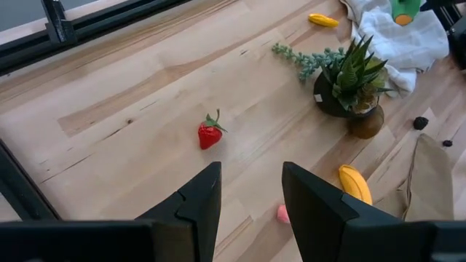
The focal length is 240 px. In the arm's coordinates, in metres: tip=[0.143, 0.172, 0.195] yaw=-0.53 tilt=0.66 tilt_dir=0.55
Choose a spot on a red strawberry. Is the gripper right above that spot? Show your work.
Red strawberry: pixel (210, 135)
Where the gripper would land: (187, 181)
Gap right in the picture ≈ 0.023 m
Gap up in the picture ≈ 0.059 m
Picture right, in the arm's axes = (cos(yaw), sin(yaw)) = (cos(-0.53), sin(-0.53)) = (0.863, -0.506)
Picture up, in the arm's axes = (-sin(yaw), cos(yaw)) = (0.506, 0.863)
Move = gap right × picture right + gap up × picture up = 0.023 × (0.863, -0.506) + 0.059 × (0.506, 0.863) = (0.050, 0.039) m
New position = tip + move = (0.143, 0.172) + (0.050, 0.039) = (0.193, 0.211) m
Length of the move = √(0.050² + 0.039²) = 0.063 m
Lined up (within 0.02 m)? 0.063 ≥ 0.02, so no
